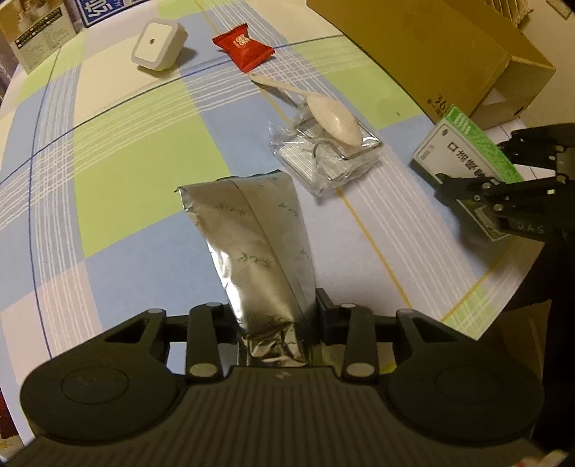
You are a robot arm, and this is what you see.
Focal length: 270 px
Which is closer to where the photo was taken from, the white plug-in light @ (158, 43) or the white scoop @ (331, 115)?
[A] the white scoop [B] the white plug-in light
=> A
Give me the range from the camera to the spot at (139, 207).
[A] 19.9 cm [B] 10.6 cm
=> A
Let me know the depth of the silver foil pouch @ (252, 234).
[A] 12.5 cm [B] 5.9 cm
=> A
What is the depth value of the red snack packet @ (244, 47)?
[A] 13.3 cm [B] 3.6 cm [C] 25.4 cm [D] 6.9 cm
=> C
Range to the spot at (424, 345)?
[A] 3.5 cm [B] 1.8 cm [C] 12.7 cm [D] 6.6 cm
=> D
